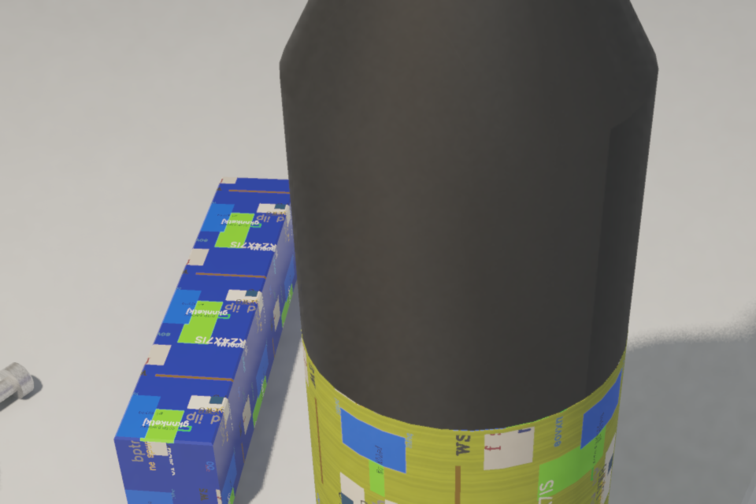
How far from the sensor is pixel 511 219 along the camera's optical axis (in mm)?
260

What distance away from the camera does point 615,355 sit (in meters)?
0.308

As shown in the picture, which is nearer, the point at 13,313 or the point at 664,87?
the point at 13,313

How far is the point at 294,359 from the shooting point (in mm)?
555

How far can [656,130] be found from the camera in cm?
70.9

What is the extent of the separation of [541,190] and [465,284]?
2.8 cm

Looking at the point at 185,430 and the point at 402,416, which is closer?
the point at 402,416

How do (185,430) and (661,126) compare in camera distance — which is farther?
(661,126)

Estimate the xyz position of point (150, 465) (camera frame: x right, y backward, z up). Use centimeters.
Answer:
(-8.5, -45.7, -8.0)

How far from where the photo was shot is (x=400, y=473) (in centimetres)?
30.9

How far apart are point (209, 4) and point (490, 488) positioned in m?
0.628

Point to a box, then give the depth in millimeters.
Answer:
[212, 352], 489 millimeters

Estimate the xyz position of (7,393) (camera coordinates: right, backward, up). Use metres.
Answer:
(-0.161, -0.530, -0.061)

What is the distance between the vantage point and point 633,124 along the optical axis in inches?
10.42

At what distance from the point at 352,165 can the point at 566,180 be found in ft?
0.150

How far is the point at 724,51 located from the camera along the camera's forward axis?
78.7 centimetres

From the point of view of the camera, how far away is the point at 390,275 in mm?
273

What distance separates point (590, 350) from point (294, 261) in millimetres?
313
